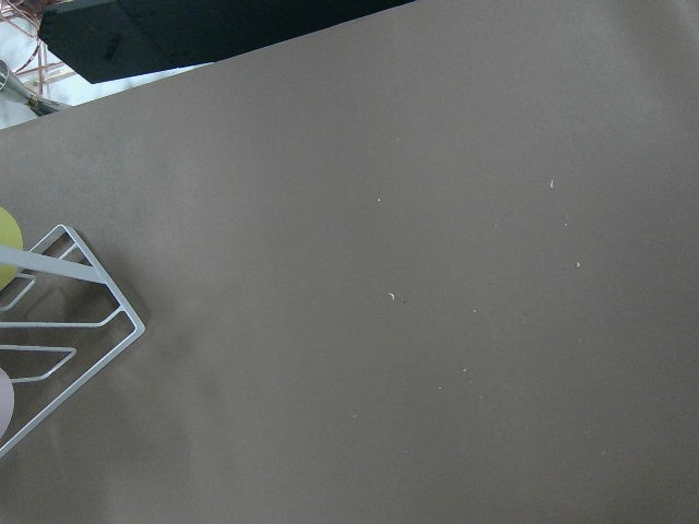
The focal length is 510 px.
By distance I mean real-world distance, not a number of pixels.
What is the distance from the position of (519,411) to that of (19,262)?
0.394 metres

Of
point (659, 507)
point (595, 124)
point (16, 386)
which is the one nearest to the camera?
point (659, 507)

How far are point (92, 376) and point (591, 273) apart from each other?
17.35 inches

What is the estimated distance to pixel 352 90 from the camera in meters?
0.467

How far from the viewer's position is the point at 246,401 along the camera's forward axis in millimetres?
437

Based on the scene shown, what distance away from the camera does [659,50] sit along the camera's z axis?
0.434 meters

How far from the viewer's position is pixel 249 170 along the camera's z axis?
46.9 cm

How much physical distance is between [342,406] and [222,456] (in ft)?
0.367

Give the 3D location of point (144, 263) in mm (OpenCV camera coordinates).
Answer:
(-189, -1, 468)

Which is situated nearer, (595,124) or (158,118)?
(595,124)

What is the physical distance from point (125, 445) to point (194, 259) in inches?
6.86

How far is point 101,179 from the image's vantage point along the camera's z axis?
0.488 m

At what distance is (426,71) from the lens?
46.0cm

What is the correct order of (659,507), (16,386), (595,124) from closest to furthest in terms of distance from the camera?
1. (659,507)
2. (595,124)
3. (16,386)

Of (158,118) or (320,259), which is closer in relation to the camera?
(320,259)

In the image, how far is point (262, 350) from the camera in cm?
44.1

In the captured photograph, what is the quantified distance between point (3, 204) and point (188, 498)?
0.335m

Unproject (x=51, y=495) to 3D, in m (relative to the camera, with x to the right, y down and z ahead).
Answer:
(-0.264, 0.204, 0.447)

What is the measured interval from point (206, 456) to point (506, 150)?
0.368 meters

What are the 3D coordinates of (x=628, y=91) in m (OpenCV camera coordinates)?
(0.238, -0.149, 0.433)

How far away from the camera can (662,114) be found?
426mm

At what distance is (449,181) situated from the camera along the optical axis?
44.2 cm

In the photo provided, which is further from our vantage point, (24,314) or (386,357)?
(24,314)
